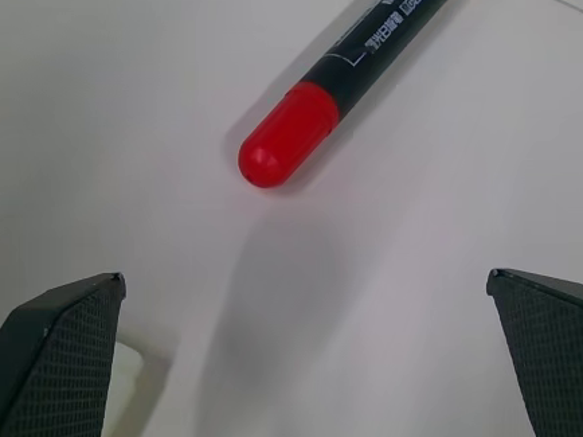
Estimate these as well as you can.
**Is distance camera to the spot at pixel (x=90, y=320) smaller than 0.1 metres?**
Yes

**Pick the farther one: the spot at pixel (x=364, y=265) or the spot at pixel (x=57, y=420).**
The spot at pixel (x=364, y=265)

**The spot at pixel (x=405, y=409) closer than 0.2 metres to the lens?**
Yes

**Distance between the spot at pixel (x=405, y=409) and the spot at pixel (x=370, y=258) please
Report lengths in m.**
About 0.044 metres

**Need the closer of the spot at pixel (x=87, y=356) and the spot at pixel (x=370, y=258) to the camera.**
The spot at pixel (x=87, y=356)

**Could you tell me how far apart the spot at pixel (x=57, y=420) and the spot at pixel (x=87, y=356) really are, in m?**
About 0.014 metres

